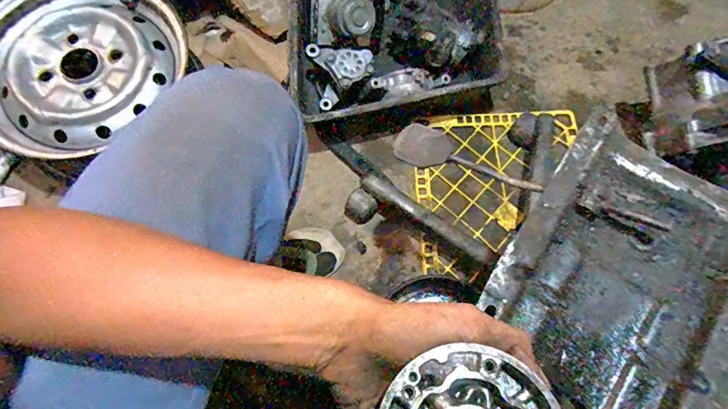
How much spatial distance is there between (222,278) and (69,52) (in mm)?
669

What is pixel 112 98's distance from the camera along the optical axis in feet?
2.295

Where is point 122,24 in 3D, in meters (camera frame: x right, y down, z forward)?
(-0.400, -0.299, 0.721)

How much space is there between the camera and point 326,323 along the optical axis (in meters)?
0.258

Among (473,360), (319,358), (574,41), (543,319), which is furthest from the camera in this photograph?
(574,41)

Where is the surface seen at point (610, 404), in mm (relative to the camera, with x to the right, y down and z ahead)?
(184, 150, 325)

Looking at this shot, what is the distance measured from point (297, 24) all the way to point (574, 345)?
2.069 ft

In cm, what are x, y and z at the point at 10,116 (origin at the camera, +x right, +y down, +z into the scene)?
(-56.1, -14.0, 68.9)

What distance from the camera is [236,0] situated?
80.5 centimetres

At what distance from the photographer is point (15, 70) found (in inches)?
27.22

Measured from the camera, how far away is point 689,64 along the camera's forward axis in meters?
0.660

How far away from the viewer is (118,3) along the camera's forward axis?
73.9cm

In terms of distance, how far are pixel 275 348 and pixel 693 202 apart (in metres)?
0.360

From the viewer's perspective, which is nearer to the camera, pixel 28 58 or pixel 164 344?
pixel 164 344

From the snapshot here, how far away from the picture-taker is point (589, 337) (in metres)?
0.345

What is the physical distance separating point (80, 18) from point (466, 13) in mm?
663

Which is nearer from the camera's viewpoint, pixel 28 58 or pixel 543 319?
pixel 543 319

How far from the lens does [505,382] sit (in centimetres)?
24.2

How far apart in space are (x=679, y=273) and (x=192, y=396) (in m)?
0.429

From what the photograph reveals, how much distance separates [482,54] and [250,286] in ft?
2.262

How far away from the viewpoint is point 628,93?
0.882m

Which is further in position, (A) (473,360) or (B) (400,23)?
(B) (400,23)

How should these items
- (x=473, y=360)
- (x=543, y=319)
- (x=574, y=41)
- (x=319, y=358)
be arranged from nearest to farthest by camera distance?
(x=473, y=360), (x=319, y=358), (x=543, y=319), (x=574, y=41)
